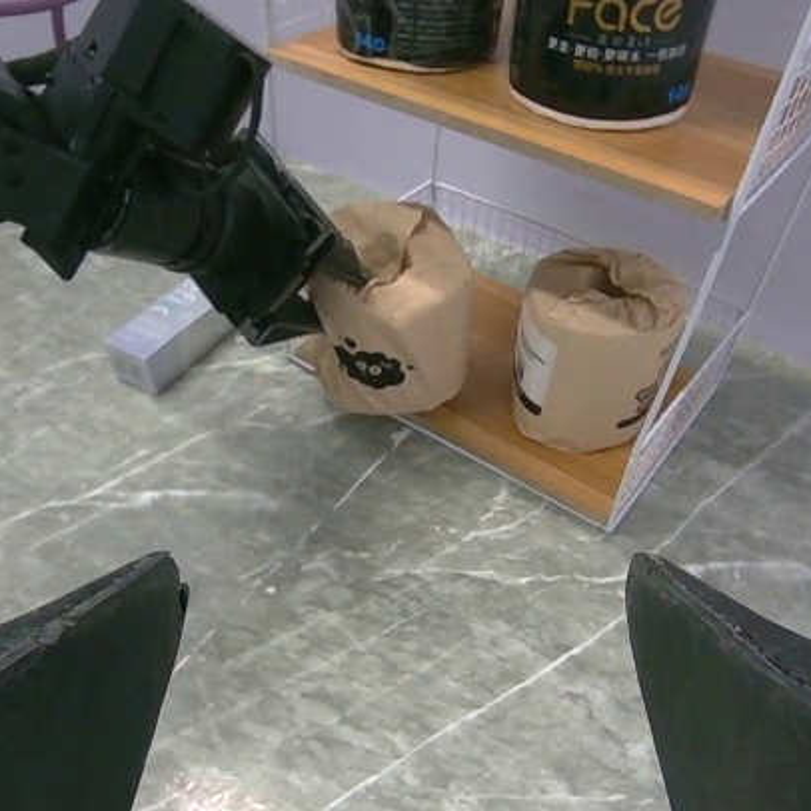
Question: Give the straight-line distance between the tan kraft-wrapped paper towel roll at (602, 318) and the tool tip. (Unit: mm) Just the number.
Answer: 392

